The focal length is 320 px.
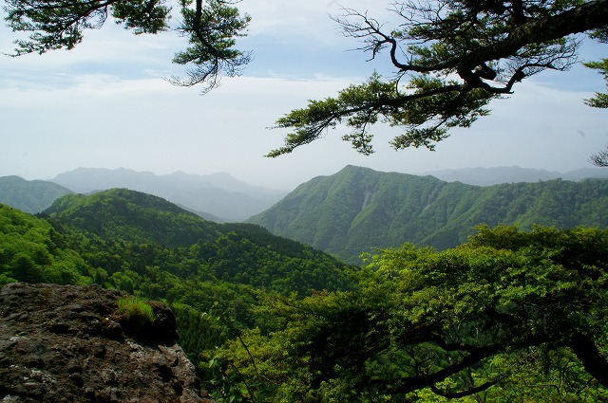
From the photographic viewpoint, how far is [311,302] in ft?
19.7

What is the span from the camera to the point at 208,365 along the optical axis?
2053 millimetres

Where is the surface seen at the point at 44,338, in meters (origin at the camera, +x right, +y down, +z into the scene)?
(-2.40, 1.27, 3.00)

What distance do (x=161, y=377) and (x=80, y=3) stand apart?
18.4 feet

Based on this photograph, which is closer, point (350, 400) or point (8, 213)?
point (350, 400)

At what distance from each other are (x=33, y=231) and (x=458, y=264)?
7433 centimetres

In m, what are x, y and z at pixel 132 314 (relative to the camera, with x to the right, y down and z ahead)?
(-2.14, 1.41, 4.05)

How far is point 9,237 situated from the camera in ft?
172

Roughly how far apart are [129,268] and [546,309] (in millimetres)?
85985

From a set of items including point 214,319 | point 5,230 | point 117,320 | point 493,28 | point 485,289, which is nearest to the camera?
point 214,319

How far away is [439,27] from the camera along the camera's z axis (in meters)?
5.81

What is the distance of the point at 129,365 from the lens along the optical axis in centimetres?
332

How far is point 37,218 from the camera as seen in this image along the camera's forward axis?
71.1 meters

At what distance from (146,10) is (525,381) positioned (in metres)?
10.6

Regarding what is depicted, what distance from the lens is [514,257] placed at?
5375 mm

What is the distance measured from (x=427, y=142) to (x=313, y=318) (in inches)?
200

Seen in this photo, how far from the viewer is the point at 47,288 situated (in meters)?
4.18

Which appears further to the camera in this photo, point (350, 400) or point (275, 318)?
point (275, 318)

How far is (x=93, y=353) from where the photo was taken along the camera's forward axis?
3.17m

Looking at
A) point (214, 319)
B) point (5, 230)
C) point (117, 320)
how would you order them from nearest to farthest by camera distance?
point (214, 319) < point (117, 320) < point (5, 230)

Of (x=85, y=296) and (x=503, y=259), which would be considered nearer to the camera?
(x=85, y=296)

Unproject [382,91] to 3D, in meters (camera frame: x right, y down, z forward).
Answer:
(1.60, -2.25, 6.63)

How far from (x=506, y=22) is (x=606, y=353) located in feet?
21.2
